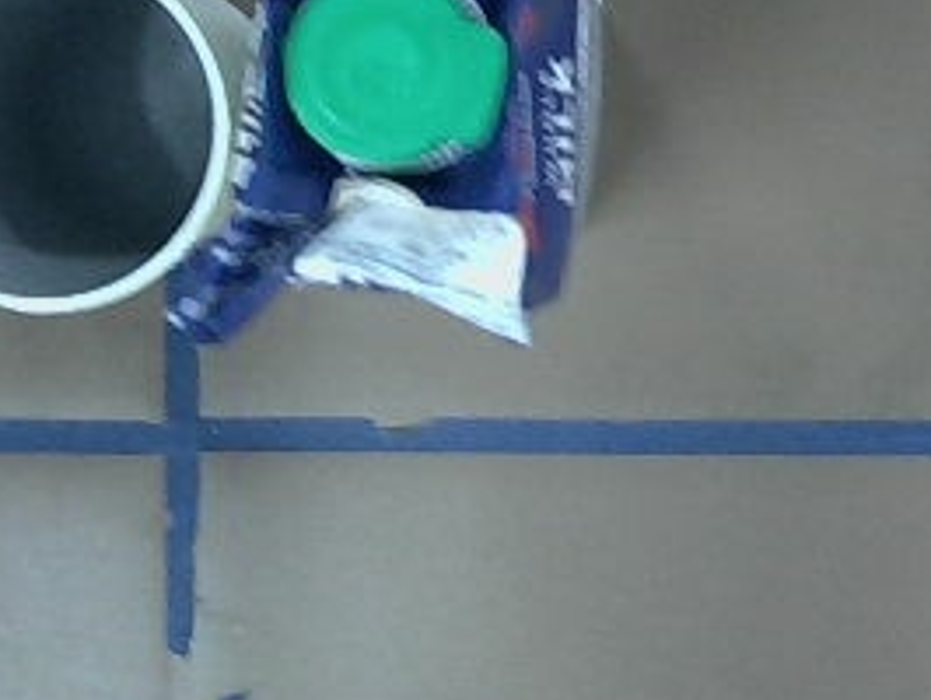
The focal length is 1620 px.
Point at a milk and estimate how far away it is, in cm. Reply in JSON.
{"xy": [397, 99], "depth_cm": 25.0}
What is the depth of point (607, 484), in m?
0.450
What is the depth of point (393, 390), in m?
0.451
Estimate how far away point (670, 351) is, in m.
0.447
